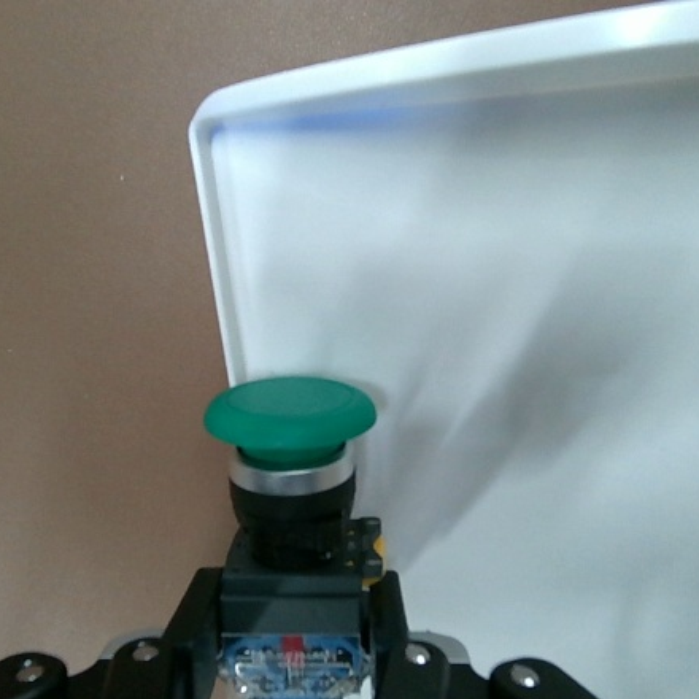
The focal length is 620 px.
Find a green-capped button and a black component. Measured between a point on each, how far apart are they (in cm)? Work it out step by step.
Green-capped button: at (289, 421), depth ≈ 13.2 cm
Black component: at (296, 531), depth ≈ 13.4 cm
Offset across the image ≈ 2.4 cm
Depth offset = 13.4 - 13.2 = 0.2 cm
Distance = sqrt(offset across the image^2 + depth offset^2) = sqrt(2.4^2 + 0.2^2) = 2.4 cm
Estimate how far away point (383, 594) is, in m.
0.14
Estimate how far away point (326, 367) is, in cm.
21.7
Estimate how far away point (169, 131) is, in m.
0.21
